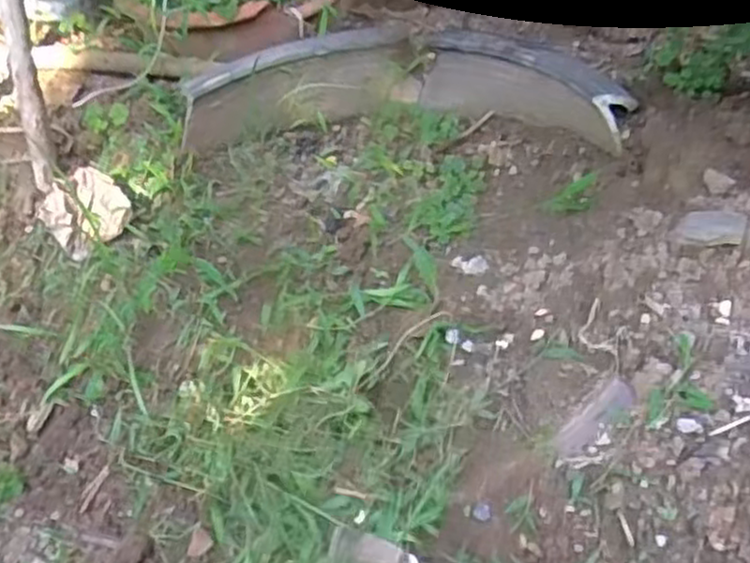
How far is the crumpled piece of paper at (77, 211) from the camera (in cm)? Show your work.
Endpoints: (56, 179), (108, 241)
True size ~ 10.1 cm
Size in pixels = sqrt((108 - 56)**2 + (241 - 179)**2) = 81 px
Focal length ~ 740 px
Distance from the camera = focal length * true size / size in pixels = 740 * 10.1 / 81 = 92.3 cm
